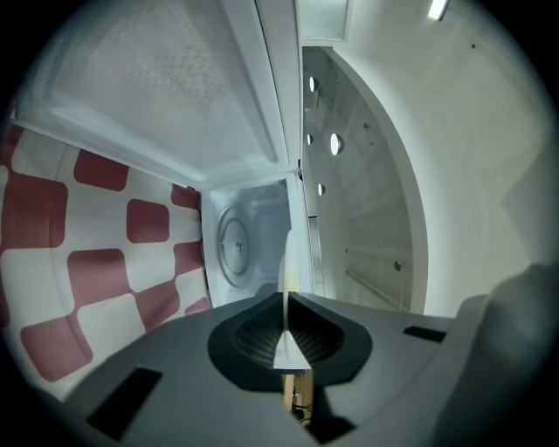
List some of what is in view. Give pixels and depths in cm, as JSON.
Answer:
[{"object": "turntable", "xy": [233, 246], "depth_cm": 36.1}]

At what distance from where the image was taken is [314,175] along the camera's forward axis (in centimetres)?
533.2

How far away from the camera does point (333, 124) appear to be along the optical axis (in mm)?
3857

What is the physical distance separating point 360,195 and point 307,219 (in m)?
4.421

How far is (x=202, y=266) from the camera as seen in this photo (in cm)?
28.5

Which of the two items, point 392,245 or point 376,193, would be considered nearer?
point 392,245

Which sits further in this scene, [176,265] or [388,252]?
[388,252]

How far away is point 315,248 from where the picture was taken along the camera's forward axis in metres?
5.196

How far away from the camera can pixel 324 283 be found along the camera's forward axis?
5.105 meters

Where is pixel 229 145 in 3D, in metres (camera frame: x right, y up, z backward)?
(-0.074, 0.116, -0.162)

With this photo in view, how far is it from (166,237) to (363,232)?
470.4cm

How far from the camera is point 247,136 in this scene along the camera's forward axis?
148 mm

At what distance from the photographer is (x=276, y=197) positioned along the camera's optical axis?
0.457 m

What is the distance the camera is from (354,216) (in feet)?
14.385

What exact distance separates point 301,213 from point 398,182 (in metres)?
3.184

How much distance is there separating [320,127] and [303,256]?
236.59 inches

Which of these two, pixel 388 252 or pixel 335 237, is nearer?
pixel 388 252

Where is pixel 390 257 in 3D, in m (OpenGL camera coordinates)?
(2.716, -0.767, -2.680)
